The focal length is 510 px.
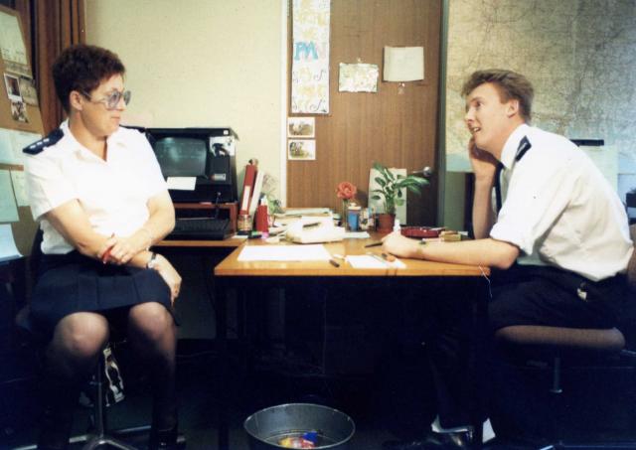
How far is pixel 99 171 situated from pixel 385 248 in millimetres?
991

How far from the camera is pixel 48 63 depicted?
2504 mm

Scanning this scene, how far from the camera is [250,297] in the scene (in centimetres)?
260

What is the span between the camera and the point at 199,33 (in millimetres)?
2855

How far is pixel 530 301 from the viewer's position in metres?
1.55

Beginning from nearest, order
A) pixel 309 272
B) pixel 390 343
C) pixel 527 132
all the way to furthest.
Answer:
pixel 309 272 → pixel 527 132 → pixel 390 343

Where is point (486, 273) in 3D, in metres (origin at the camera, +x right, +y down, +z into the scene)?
(0.49, 0.14, 1.48)

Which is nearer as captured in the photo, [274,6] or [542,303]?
[542,303]

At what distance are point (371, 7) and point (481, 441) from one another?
2240mm

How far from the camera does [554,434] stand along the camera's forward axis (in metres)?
1.74

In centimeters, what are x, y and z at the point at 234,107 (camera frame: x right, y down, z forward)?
(-47, -66, 288)

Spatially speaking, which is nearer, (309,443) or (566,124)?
(309,443)

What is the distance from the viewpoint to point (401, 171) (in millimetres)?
2832

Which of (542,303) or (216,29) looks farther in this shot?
(216,29)

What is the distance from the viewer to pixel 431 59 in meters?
2.83

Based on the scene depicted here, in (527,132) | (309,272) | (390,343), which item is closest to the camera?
(309,272)

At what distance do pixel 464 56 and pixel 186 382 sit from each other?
7.18ft

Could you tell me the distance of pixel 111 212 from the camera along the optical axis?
1.71m

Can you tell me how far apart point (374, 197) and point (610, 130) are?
1.30 m

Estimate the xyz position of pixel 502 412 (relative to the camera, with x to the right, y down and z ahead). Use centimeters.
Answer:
(74, 75, 205)

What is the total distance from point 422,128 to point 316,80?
65 cm

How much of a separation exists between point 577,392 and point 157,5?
9.68ft

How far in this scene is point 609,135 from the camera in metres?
2.69
